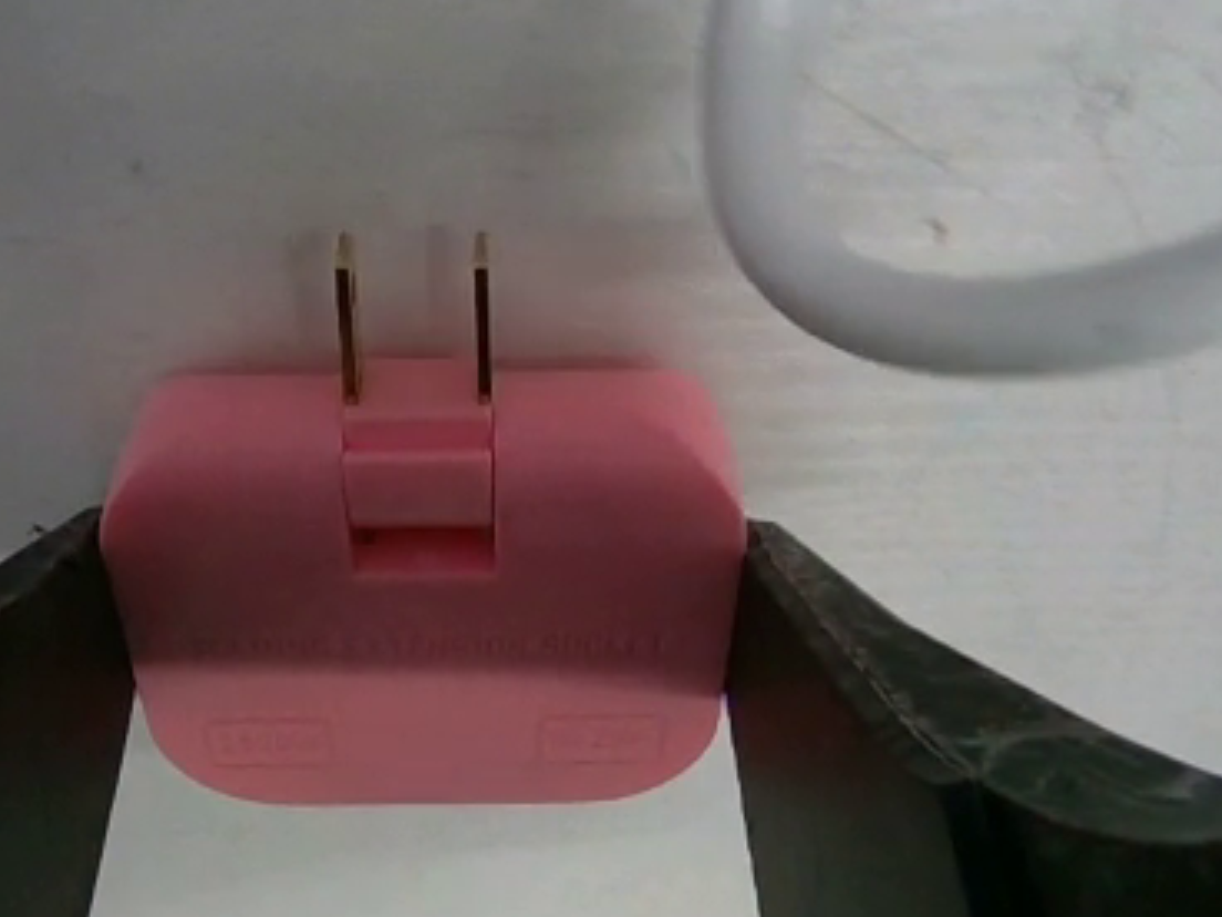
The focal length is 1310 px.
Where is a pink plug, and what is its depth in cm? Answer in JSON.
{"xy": [413, 579], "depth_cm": 13.2}
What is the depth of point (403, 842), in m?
0.198
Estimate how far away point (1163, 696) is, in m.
0.190
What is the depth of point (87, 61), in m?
0.117
